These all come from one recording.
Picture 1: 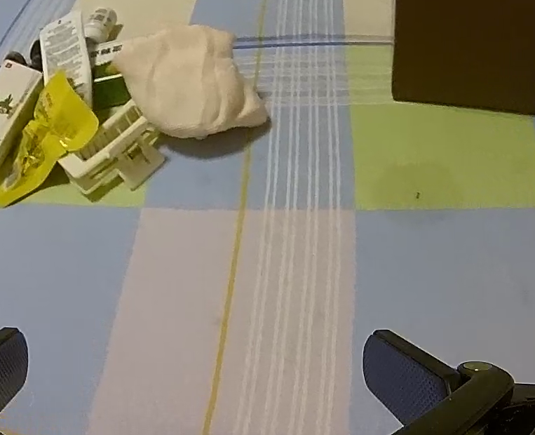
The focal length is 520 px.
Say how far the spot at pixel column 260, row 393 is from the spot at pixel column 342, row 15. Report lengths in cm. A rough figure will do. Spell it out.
thirty-four centimetres
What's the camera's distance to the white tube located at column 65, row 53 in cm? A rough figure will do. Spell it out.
forty-one centimetres
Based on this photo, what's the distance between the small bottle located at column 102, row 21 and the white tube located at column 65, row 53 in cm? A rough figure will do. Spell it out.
seven centimetres
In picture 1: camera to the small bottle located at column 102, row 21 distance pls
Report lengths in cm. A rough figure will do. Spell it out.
forty-six centimetres
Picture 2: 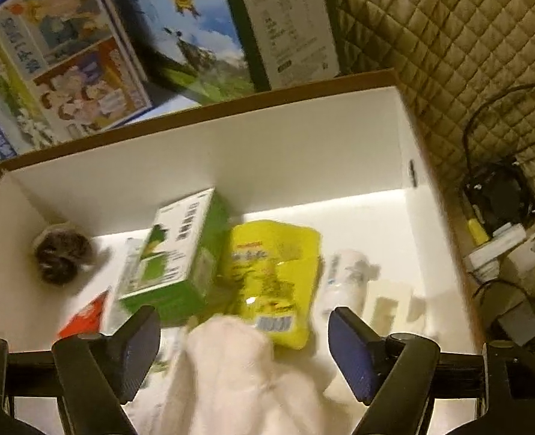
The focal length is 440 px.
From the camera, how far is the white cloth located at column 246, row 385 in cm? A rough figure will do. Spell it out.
twenty-three centimetres
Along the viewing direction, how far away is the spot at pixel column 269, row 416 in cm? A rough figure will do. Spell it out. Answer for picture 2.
twenty-three centimetres
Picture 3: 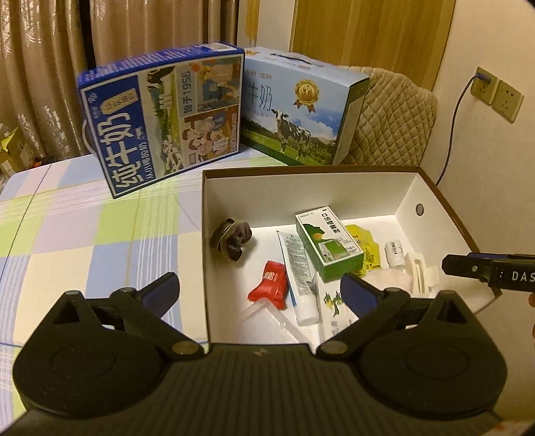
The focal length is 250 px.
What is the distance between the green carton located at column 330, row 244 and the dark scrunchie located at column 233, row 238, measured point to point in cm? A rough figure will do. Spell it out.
twelve centimetres
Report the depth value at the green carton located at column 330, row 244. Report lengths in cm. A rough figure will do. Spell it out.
thirty-two centimetres
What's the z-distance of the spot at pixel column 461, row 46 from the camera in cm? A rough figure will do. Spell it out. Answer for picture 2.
fifty-four centimetres
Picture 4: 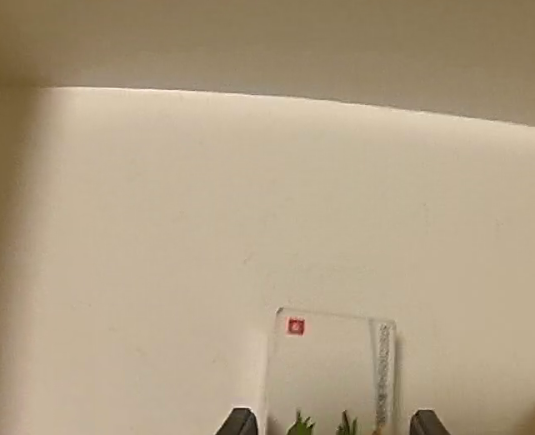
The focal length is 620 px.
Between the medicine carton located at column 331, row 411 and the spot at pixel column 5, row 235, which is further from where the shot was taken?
the spot at pixel column 5, row 235
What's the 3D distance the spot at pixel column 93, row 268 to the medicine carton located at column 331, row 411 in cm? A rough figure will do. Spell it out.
ten centimetres
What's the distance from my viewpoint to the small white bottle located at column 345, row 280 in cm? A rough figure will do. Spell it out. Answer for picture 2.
thirty-one centimetres
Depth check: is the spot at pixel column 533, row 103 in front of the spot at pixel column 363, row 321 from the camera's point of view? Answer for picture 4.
no
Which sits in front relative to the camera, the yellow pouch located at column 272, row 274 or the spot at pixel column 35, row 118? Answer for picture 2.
the yellow pouch located at column 272, row 274
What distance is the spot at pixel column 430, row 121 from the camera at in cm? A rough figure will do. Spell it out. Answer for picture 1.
thirty-eight centimetres
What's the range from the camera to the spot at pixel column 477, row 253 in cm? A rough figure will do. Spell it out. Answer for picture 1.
thirty-two centimetres
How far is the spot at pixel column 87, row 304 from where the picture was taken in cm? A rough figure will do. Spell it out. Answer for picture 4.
twenty-one centimetres
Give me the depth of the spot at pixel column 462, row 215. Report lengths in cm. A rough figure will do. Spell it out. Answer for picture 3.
sixty-two centimetres
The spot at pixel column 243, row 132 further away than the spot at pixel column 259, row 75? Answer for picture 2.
no
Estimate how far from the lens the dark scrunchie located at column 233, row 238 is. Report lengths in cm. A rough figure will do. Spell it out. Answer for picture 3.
thirty-two centimetres
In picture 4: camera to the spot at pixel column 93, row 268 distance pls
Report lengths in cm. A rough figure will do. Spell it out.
twenty-two centimetres
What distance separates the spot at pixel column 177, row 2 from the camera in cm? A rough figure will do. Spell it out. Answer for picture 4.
twenty-one centimetres
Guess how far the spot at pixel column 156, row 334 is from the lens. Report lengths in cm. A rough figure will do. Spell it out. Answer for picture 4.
twenty-one centimetres
